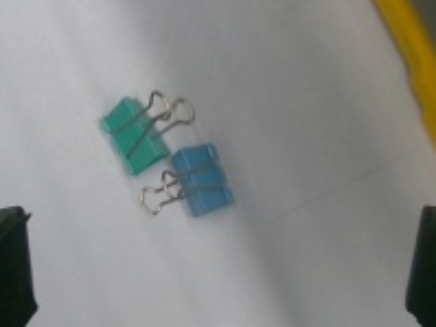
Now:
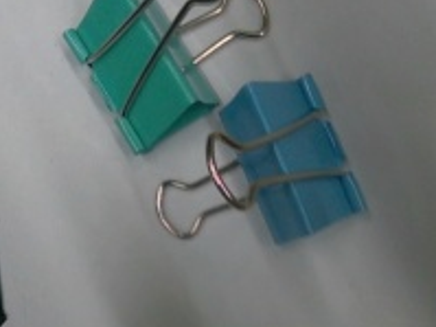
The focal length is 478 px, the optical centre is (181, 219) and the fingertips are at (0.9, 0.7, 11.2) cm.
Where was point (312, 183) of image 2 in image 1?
[208, 191]
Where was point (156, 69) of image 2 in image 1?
[142, 140]
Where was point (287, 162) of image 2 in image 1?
[196, 181]
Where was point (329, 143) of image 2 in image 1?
[217, 174]
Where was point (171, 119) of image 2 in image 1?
[148, 161]
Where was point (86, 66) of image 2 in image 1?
[109, 135]
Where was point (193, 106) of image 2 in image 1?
[157, 157]
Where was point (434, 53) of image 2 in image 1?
[268, 134]
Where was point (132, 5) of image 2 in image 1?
[133, 113]
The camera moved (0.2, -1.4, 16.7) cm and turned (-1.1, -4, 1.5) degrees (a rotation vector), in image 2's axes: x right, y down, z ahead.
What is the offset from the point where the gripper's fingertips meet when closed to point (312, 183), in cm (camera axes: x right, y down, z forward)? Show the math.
Match in image 1: (208, 191)
Lens distortion: small
With the camera's turn undone = (208, 191) rotated by (1.1, 4, -1.5) degrees = (241, 180)
Shift in x = 241 - 312 = -71 px
Pixels from centre = 241 - 181 = 60 px
Depth = (focal length · move right - pixels from centre · move ahead) / shift = (478 · 0.2 - 60 · 16.7) / (-71) = (95.6 - 1002) / (-71) = -906.4 / (-71) = 12.8 cm
Right of the camera = (x - centre x) · depth / focal length = (312 - 181) · 12.8 / 478 = 3.5 cm
Down from the camera = (y - centre y) · depth / focal length = (183 - 219) · 12.8 / 478 = -1.0 cm
Offset = (right, down, depth) - fingertips = (3.5, -1.0, 12.8) - (0.9, 0.7, 11.2) = (2.6, -1.7, 1.6) cm
Between the fingers? no
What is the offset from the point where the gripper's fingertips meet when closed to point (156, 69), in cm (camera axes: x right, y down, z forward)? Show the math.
Match in image 1: (142, 140)
Lens distortion: small
With the camera's turn undone = (142, 140) rotated by (1.1, 4, -1.5) degrees = (173, 131)
Shift in y = 131 - 69 = 62 px
Pixels from centre = 131 - 219 = -88 px
Depth = (focal length · move down - pixels from centre · move ahead) / shift = (478 · (-1.4) - (-88) · 16.7) / 62 = (-669.2 - (-1469.6)) / 62 = 800.4 / 62 = 12.9 cm
Right of the camera = (x - centre x) · depth / focal length = (156 - 181) · 12.9 / 478 = -0.7 cm
Down from the camera = (y - centre y) · depth / focal length = (69 - 219) · 12.9 / 478 = -4.0 cm
Offset = (right, down, depth) - fingertips = (-0.7, -4.0, 12.9) - (0.9, 0.7, 11.2) = (-1.6, -4.7, 1.7) cm
Between the fingers? no
